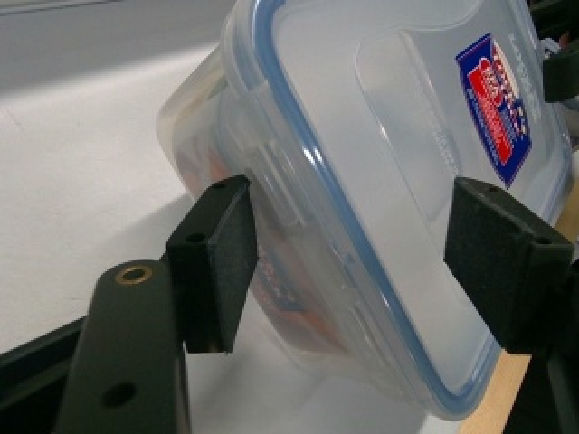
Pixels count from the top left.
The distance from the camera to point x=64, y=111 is 17.2 centimeters.
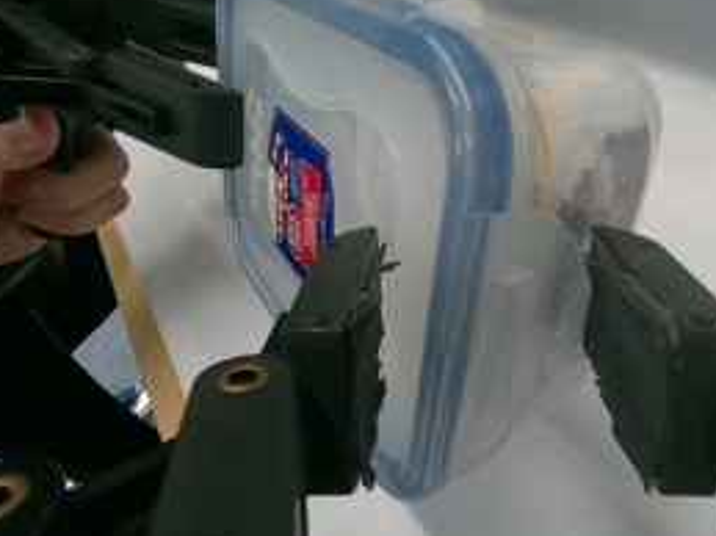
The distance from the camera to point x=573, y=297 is 10.2 centimeters.
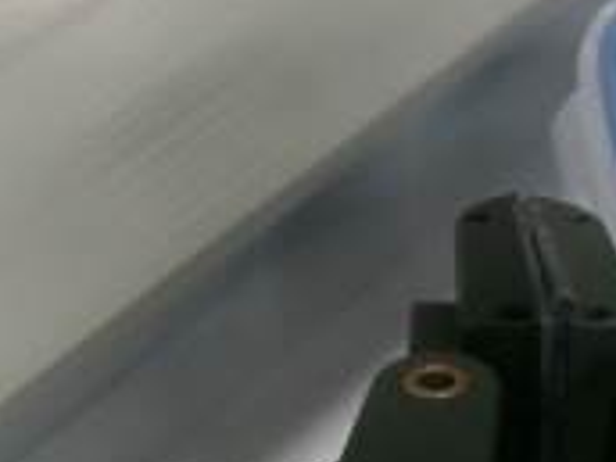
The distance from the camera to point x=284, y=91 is 17.7 centimeters.
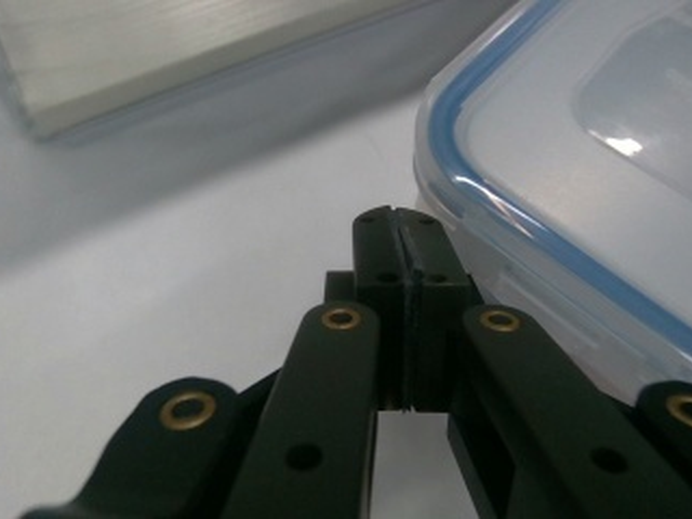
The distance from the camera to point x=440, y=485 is 12.0 centimeters.
